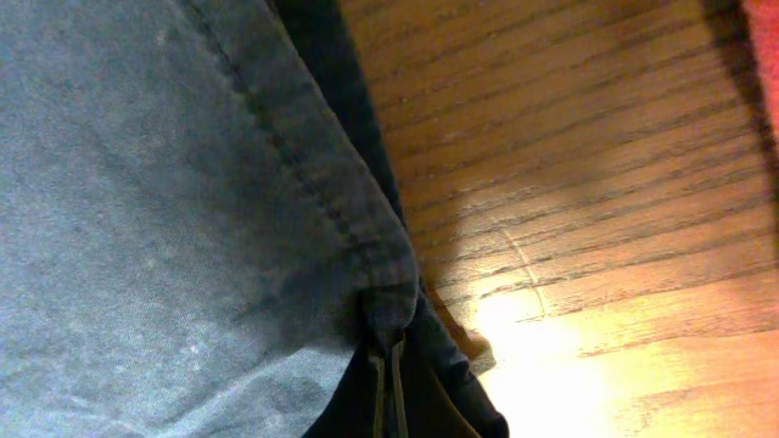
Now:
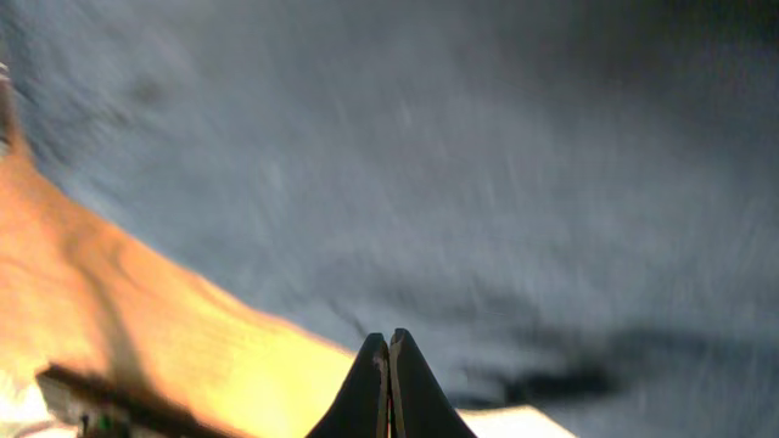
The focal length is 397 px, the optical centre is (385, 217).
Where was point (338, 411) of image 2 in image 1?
on the gripper
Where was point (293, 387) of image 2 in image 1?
out of view
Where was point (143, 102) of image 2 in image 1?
out of view
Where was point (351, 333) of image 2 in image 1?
out of view
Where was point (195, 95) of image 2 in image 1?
out of view
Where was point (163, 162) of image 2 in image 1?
out of view
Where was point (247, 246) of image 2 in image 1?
out of view
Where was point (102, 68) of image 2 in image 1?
out of view
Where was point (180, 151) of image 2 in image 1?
out of view
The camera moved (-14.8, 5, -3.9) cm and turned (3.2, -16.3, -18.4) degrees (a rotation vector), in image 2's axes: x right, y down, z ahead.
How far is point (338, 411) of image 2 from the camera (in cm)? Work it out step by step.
Same point in image 1: it moves with the camera, so can't triangulate
Depth by eye ≈ 5.9 cm
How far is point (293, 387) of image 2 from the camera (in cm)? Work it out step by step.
Same point in image 1: out of view, so can't triangulate
Depth by eye ≈ 30.4 cm
